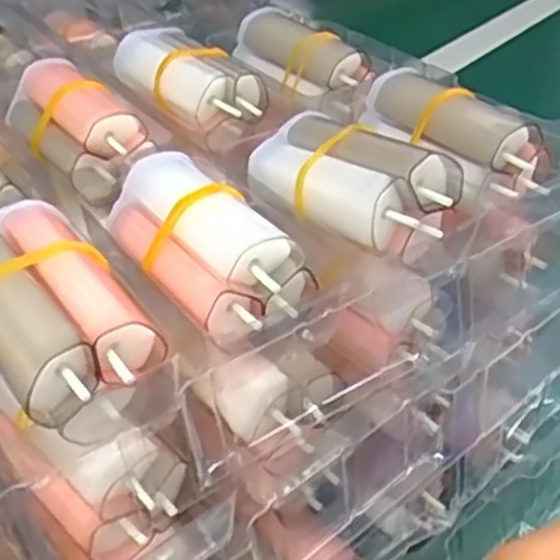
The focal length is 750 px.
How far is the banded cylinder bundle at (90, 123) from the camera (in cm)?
27.6
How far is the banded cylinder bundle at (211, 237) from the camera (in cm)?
21.3
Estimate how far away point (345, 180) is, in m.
0.21
